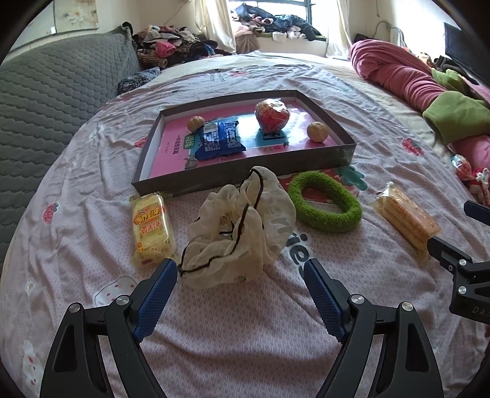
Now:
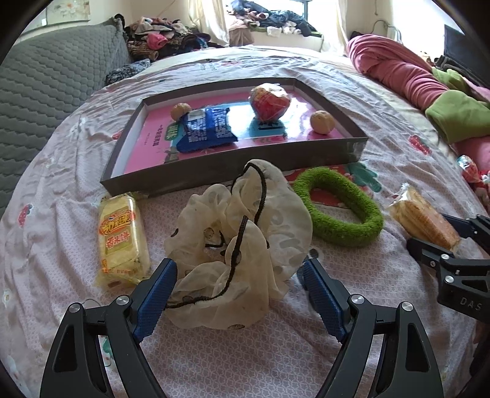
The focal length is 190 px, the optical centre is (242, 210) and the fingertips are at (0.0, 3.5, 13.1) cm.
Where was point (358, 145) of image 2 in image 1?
[347, 151]
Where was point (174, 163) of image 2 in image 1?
[193, 169]
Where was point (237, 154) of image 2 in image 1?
[245, 162]
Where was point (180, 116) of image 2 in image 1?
[196, 129]
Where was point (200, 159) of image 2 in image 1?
[214, 166]
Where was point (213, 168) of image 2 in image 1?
[225, 173]
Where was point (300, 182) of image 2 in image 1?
[294, 183]
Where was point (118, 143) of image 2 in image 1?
[143, 152]
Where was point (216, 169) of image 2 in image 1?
[228, 174]
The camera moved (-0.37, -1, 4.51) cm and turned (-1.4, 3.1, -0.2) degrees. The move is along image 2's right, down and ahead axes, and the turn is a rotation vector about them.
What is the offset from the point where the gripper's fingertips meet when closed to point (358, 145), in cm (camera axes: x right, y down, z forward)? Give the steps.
Match in image 1: (347, 151)
Lens distortion: too large to triangulate
Depth by eye ≈ 18.0 cm
Right of the camera ≈ 13.4 cm
Down from the camera ≈ -7.4 cm
Offset = (right, down, depth) - fingertips = (13.4, -7.4, 18.0) - (0.0, 3.5, 13.1) = (13.4, -10.9, 4.9) cm
Between the fingers? no
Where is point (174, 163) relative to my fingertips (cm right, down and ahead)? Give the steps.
Match in image 1: (193, 169)
Lens distortion: too large to triangulate
Depth by eye ≈ 15.7 cm
Right of the camera ≈ -6.0 cm
Down from the camera ≈ -4.1 cm
Offset = (right, down, depth) - fingertips = (-6.0, -4.1, 15.7) - (0.0, 3.5, 13.1) = (-6.0, -7.6, 2.6) cm
Between the fingers? no
